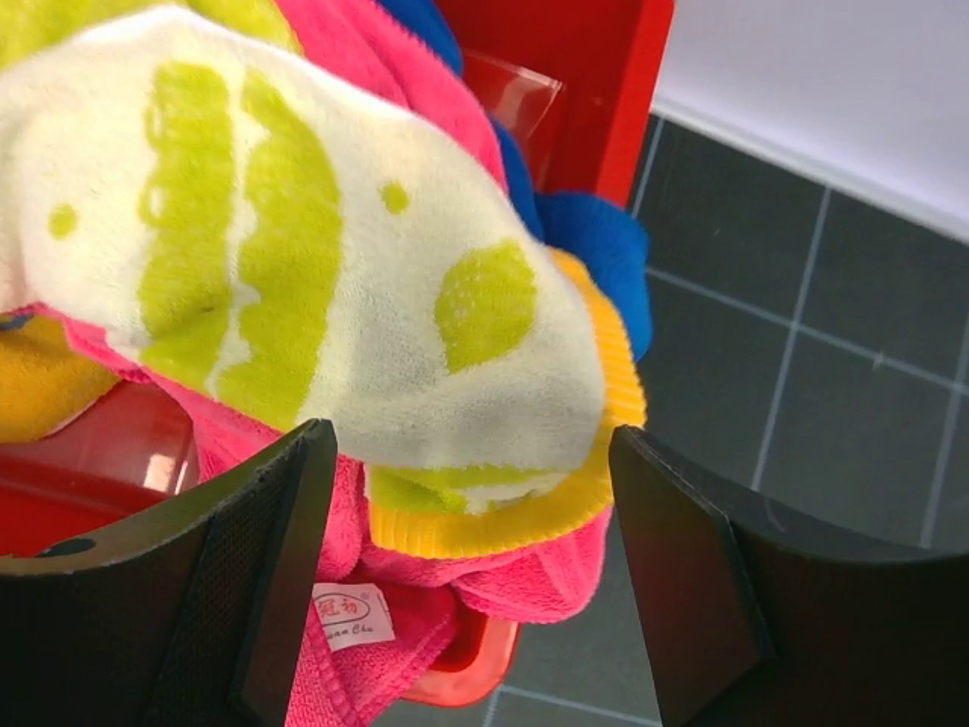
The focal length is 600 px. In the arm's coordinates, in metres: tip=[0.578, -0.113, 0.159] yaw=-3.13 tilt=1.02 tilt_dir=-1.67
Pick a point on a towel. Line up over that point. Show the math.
Towel: at (398, 311)
Going straight down, the gripper lands at: (463, 440)
Error right in the picture ~ -0.019 m
Error up in the picture ~ 0.033 m
Picture right, in the arm's axes = (cos(yaw), sin(yaw)) = (cos(-3.13), sin(-3.13)) = (-1.000, -0.012)
Picture up, in the arm's axes = (-sin(yaw), cos(yaw)) = (0.012, -1.000)
Move = error right * picture right + error up * picture up = -0.019 * (-1.000, -0.012) + 0.033 * (0.012, -1.000) = (0.019, -0.033) m
Target = tip + move = (0.578, -0.113) + (0.019, -0.033) = (0.597, -0.146) m
Distance to move = sqrt(0.019**2 + (-0.033)**2) = 0.038 m
Lined up to begin with (within 0.02 m)? 0.038 >= 0.02, so no
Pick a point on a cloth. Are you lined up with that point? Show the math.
Cloth: at (49, 385)
Going straight down, the gripper lands at: (463, 440)
Error right in the picture ~ -0.150 m
Error up in the picture ~ 0.022 m
Picture right, in the arm's axes = (cos(yaw), sin(yaw)) = (cos(-3.13), sin(-3.13)) = (-1.000, -0.012)
Picture up, in the arm's axes = (-sin(yaw), cos(yaw)) = (0.012, -1.000)
Move = error right * picture right + error up * picture up = -0.150 * (-1.000, -0.012) + 0.022 * (0.012, -1.000) = (0.150, -0.020) m
Target = tip + move = (0.578, -0.113) + (0.150, -0.020) = (0.728, -0.133) m
Distance to move = sqrt(0.150**2 + (-0.020)**2) = 0.151 m
Lined up (within 0.02 m)? 0.151 >= 0.02, so no
